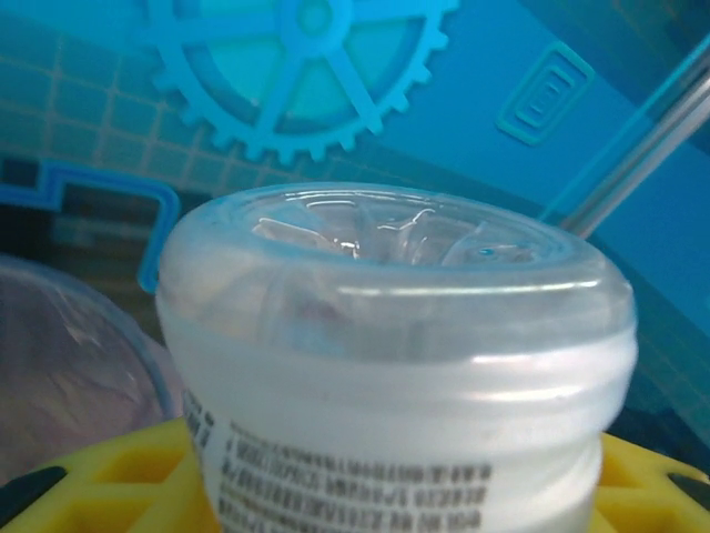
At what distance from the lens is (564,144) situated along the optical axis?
0.632 meters

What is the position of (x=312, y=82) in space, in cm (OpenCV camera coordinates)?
(-4.0, -17.3, 40.7)

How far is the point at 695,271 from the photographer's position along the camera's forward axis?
0.648m

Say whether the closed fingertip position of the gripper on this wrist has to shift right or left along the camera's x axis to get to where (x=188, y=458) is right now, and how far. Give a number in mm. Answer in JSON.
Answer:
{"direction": "left", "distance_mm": 27}

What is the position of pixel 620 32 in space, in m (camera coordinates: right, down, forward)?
(0.322, -0.282, 0.518)

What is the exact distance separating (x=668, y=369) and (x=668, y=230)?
0.218 metres

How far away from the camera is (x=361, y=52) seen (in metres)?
0.405

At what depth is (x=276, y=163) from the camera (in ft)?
1.495

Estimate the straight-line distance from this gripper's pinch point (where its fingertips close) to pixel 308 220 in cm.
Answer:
6.5

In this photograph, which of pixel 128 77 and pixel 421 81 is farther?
pixel 421 81

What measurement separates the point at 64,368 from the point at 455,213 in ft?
0.949

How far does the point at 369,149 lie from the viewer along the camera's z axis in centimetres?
49.3

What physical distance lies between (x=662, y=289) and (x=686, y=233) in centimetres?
9.2

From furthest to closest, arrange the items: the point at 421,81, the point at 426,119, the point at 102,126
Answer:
the point at 426,119 → the point at 421,81 → the point at 102,126

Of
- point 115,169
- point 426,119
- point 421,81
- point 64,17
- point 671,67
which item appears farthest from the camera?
point 671,67

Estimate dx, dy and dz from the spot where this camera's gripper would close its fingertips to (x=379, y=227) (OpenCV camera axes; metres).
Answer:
(0.007, -0.047, 0.047)

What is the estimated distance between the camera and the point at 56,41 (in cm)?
30.5

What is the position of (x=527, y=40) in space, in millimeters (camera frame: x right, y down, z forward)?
(190, -248, 472)

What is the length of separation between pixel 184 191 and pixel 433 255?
36.0 cm

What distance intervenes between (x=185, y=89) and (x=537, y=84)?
407 mm

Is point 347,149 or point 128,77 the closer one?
point 128,77

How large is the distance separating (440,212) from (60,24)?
32.1 centimetres

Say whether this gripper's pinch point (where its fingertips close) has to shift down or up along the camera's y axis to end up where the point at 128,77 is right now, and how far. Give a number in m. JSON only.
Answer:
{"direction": "up", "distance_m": 0.184}

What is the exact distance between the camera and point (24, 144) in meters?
0.343

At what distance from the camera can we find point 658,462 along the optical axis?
0.214 feet

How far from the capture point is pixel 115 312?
29.7cm

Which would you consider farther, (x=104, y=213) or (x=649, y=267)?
(x=649, y=267)
